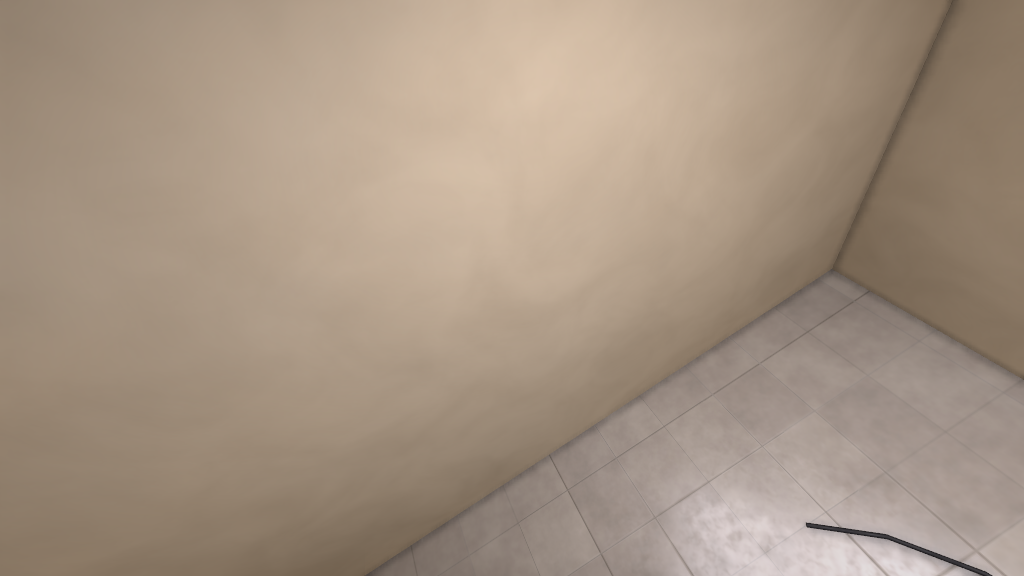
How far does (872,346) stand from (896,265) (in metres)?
0.40

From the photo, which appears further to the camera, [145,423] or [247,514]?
[247,514]

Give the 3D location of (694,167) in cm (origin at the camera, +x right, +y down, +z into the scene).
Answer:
(54.5, -36.0, 111.2)

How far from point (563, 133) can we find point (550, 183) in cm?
12.1

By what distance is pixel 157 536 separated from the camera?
1.13 metres

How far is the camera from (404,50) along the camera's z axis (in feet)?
2.08

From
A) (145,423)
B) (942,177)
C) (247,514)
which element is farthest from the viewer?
(942,177)

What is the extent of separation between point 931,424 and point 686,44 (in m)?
1.92

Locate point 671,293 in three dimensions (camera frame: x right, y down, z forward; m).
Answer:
(0.651, 0.022, 1.518)

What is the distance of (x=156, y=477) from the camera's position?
0.99 metres

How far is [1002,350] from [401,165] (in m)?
2.47

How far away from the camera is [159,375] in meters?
0.81

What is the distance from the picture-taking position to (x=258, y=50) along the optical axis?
0.56 meters

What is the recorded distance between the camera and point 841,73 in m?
1.13

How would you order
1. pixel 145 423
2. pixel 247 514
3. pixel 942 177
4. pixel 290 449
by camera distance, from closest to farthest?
pixel 145 423 → pixel 290 449 → pixel 247 514 → pixel 942 177

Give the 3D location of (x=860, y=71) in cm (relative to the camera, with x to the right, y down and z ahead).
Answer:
(108.3, -67.3, 115.6)

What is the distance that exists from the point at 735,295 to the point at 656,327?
474mm

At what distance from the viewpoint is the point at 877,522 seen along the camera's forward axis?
57.49 inches

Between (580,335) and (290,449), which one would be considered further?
(580,335)

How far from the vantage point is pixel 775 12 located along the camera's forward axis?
0.89 meters

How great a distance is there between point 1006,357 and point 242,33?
274.7cm

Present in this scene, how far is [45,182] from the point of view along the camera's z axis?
54.9cm

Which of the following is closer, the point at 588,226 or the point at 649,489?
the point at 588,226
